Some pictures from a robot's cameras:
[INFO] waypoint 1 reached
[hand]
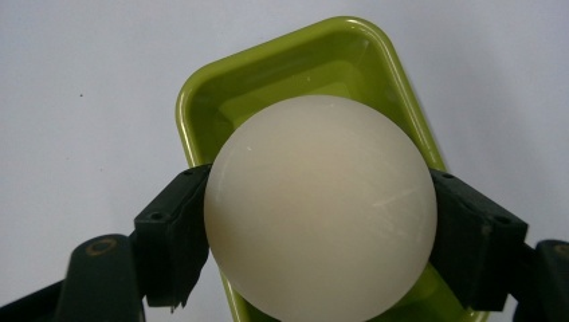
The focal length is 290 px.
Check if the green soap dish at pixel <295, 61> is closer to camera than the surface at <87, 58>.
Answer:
Yes.
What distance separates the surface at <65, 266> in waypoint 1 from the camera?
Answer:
153 millimeters.
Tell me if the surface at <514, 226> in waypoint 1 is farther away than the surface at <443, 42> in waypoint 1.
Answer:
No.
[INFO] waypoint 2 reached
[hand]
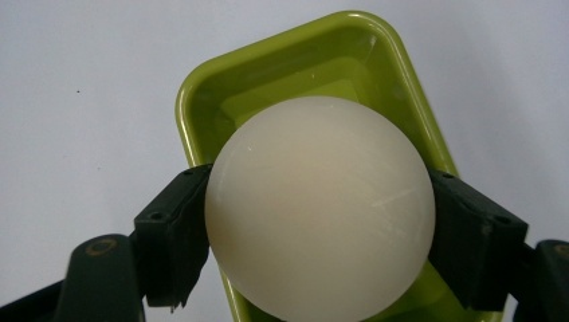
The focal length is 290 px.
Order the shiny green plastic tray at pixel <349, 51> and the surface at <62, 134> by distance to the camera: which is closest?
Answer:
The shiny green plastic tray at pixel <349, 51>.
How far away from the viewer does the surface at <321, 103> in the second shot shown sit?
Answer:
76 millimeters.
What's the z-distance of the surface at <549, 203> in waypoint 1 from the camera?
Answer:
130 millimeters.
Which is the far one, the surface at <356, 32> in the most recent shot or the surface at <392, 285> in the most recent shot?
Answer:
The surface at <356, 32> in the most recent shot.
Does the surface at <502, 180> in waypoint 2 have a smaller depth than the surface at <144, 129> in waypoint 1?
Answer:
Yes.
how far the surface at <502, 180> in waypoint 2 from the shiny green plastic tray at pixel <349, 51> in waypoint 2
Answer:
90 millimeters.
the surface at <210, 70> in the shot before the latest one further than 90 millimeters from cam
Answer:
Yes.
